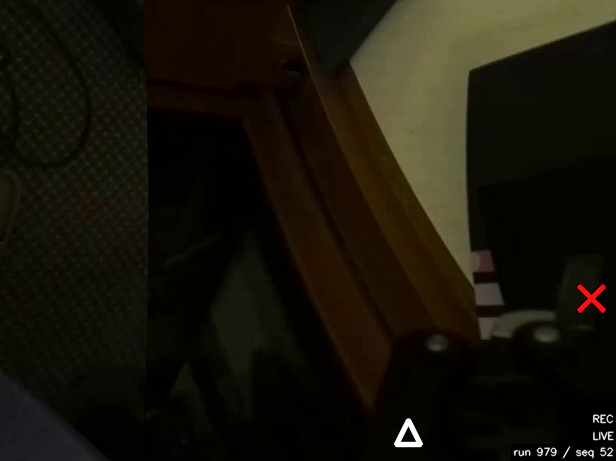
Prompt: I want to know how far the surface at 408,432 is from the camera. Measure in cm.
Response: Depth: 9.0 cm.

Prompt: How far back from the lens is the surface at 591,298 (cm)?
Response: Roughly 13.7 cm from the viewpoint.

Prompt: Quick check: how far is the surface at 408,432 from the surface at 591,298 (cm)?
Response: My estimate is 7.0 cm.

